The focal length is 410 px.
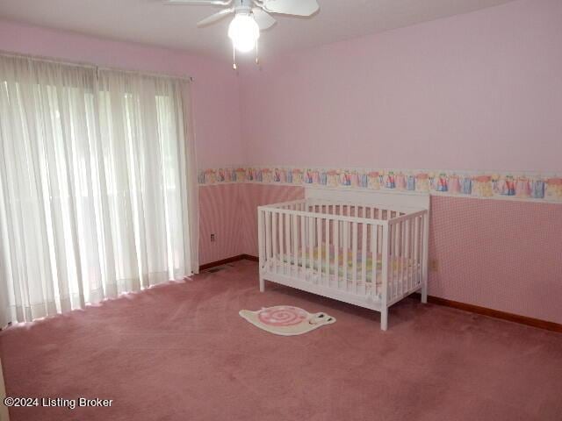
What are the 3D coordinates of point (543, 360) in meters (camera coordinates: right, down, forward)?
(1.64, 0.94, 2.58)

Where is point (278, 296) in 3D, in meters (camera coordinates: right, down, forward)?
(-0.02, 0.79, 3.81)

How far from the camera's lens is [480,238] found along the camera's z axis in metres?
3.24

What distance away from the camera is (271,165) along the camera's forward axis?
4.73 metres

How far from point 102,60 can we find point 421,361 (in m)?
3.51

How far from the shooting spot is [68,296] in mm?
3502

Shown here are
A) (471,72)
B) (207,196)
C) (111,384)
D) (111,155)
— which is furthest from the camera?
(207,196)

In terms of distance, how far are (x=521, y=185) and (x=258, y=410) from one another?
2.38 m

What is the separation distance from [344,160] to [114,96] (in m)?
2.20

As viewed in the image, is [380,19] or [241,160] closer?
[380,19]

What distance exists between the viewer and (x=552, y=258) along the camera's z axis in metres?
2.93

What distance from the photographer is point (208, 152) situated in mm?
4613

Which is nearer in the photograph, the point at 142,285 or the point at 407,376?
the point at 407,376

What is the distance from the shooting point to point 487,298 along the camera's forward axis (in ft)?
10.7

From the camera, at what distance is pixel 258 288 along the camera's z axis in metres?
4.05

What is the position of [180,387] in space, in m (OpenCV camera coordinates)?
(-0.58, 1.03, 2.39)

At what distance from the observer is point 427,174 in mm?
3459

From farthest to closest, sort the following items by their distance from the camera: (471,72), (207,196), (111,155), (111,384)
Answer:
(207,196)
(111,155)
(471,72)
(111,384)

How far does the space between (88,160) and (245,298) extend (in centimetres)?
183

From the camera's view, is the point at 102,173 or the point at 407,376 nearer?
the point at 407,376

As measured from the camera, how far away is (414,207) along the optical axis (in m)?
3.55

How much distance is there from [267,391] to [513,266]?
2.08m

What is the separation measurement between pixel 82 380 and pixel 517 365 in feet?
8.72
